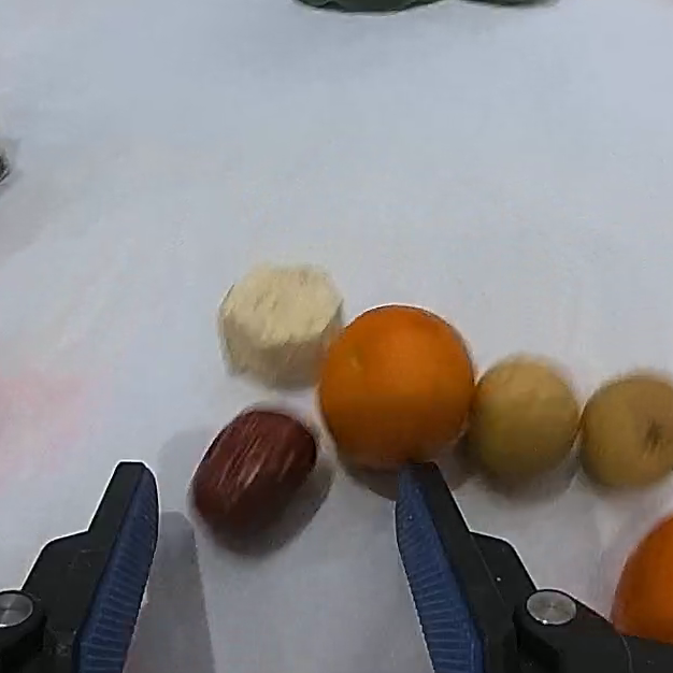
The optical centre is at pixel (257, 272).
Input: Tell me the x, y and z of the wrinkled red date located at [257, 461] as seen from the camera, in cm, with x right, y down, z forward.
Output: [-0.1, 2.7, 12.0]
